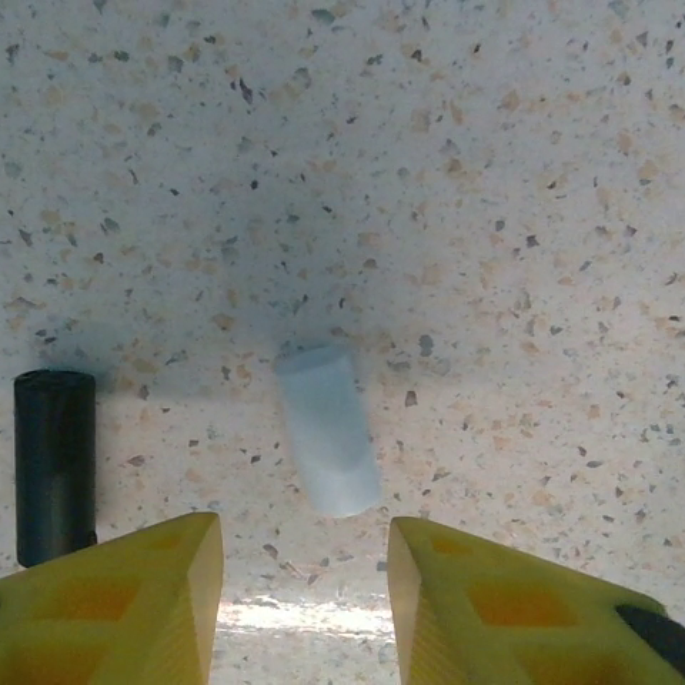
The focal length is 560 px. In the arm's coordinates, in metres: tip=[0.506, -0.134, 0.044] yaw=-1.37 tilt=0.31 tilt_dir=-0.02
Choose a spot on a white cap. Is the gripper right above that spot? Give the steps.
White cap: pixel (328, 428)
Spot straight below the gripper: (296, 478)
Offset right in the picture ~ 0.007 m
Offset up in the picture ~ 0.012 m
Picture right, in the arm's axes = (cos(yaw), sin(yaw)) = (cos(-1.37), sin(-1.37)) = (0.199, -0.980)
Picture up, in the arm's axes = (-sin(yaw), cos(yaw)) = (0.980, 0.199)
Move = offset right * picture right + offset up * picture up = 0.007 * (0.199, -0.980) + 0.012 * (0.980, 0.199) = (0.013, -0.004) m
Target = tip + move = (0.506, -0.134) + (0.013, -0.004) = (0.519, -0.138) m
Distance to move = sqrt(0.013**2 + (-0.004)**2) = 0.014 m
Lined up (within 0.02 m)? 0.014 < 0.02, so yes
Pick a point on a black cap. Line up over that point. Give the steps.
Black cap: pixel (54, 464)
Spot straight below the gripper: (296, 478)
Offset right in the picture ~ -0.047 m
Offset up in the picture ~ 0.009 m
Picture right, in the arm's axes = (cos(yaw), sin(yaw)) = (cos(-1.37), sin(-1.37)) = (0.199, -0.980)
Picture up, in the arm's axes = (-sin(yaw), cos(yaw)) = (0.980, 0.199)
Move = offset right * picture right + offset up * picture up = -0.047 * (0.199, -0.980) + 0.009 * (0.980, 0.199) = (-0.001, 0.048) m
Target = tip + move = (0.506, -0.134) + (-0.001, 0.048) = (0.505, -0.086) m
Distance to move = sqrt((-0.001)**2 + 0.048**2) = 0.048 m
Lined up to begin with (within 0.02 m)? 0.048 >= 0.02, so no
